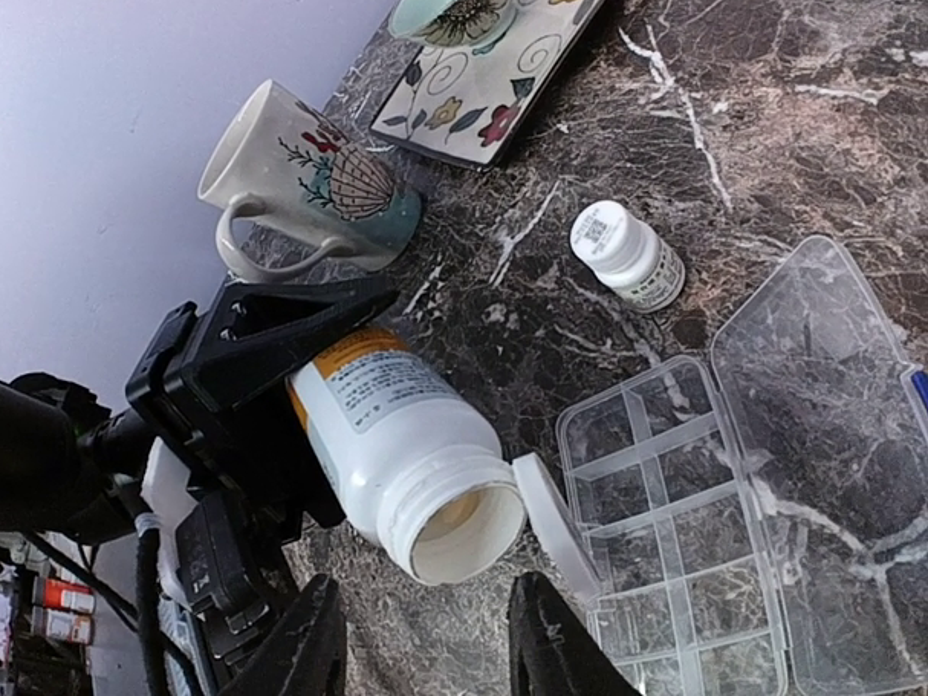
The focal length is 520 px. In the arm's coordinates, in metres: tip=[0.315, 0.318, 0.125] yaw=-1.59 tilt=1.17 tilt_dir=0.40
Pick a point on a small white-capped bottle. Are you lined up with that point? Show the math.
Small white-capped bottle: at (632, 260)
Going straight down, the gripper lands at: (649, 591)
Error right in the image ≈ 0.031 m (as if seen from straight overhead; perspective puts the point's pixel left of the landing spot)
Error up in the image ≈ 0.113 m
Image right, in the arm's axes = (cos(yaw), sin(yaw)) = (cos(-1.59), sin(-1.59)) = (-0.019, -1.000)
Image up, in the arm's axes = (-sin(yaw), cos(yaw)) = (1.000, -0.019)
Move = error right · image right + error up · image up = 0.031 · (-0.019, -1.000) + 0.113 · (1.000, -0.019) = (0.112, -0.033) m
New position = tip + move = (0.315, 0.318) + (0.112, -0.033) = (0.427, 0.285) m
Distance to move = √(0.112² + (-0.033)²) = 0.117 m
Lined up (within 0.02 m)? 0.117 ≥ 0.02, so no
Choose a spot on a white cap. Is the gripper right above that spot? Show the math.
White cap: at (604, 236)
Going straight down, the gripper lands at: (649, 591)
Error right in the image ≈ 0.027 m (as if seen from straight overhead; perspective puts the point's pixel left of the landing spot)
Error up in the image ≈ 0.119 m
Image right, in the arm's axes = (cos(yaw), sin(yaw)) = (cos(-1.59), sin(-1.59)) = (-0.019, -1.000)
Image up, in the arm's axes = (-sin(yaw), cos(yaw)) = (1.000, -0.019)
Move = error right · image right + error up · image up = 0.027 · (-0.019, -1.000) + 0.119 · (1.000, -0.019) = (0.118, -0.029) m
New position = tip + move = (0.315, 0.318) + (0.118, -0.029) = (0.433, 0.289) m
Distance to move = √(0.118² + (-0.029)²) = 0.122 m
Lined up (within 0.02 m)? 0.122 ≥ 0.02, so no
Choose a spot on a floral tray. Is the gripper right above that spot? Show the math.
Floral tray: at (456, 107)
Going straight down, the gripper lands at: (649, 591)
Error right in the image ≈ -0.068 m
Error up in the image ≈ 0.337 m
Image right, in the arm's axes = (cos(yaw), sin(yaw)) = (cos(-1.59), sin(-1.59)) = (-0.019, -1.000)
Image up, in the arm's axes = (-sin(yaw), cos(yaw)) = (1.000, -0.019)
Move = error right · image right + error up · image up = -0.068 · (-0.019, -1.000) + 0.337 · (1.000, -0.019) = (0.338, 0.062) m
New position = tip + move = (0.315, 0.318) + (0.338, 0.062) = (0.653, 0.380) m
Distance to move = √(0.338² + 0.062²) = 0.344 m
Lined up (within 0.02 m)? 0.344 ≥ 0.02, so no
